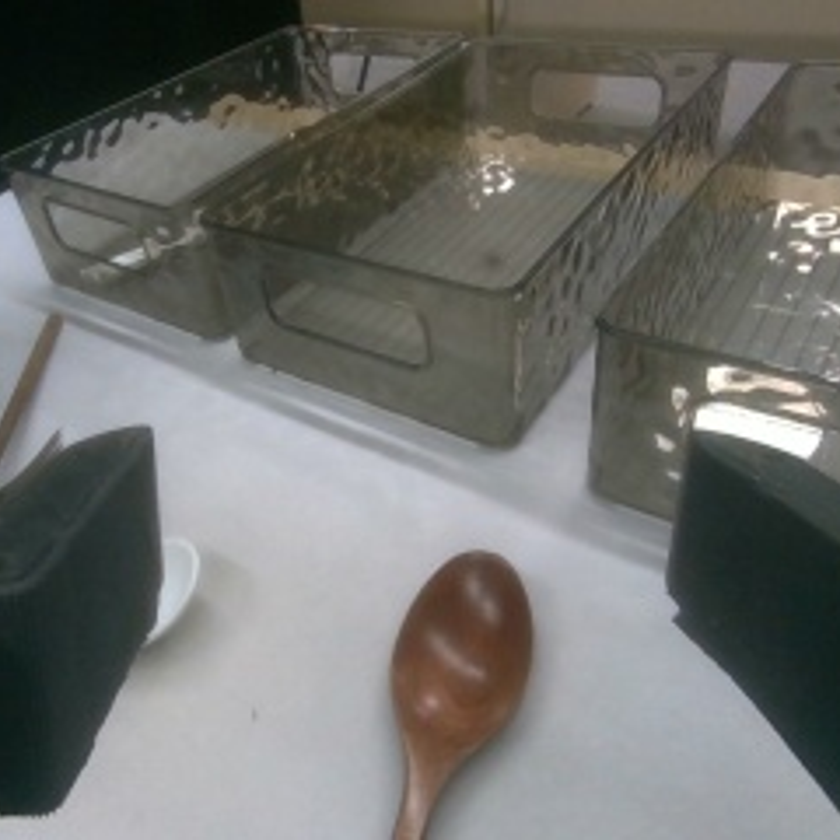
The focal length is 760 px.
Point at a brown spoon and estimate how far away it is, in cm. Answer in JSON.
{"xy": [463, 652], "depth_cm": 22.6}
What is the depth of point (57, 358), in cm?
40.5
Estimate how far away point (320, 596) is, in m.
0.268
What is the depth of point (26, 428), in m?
0.364
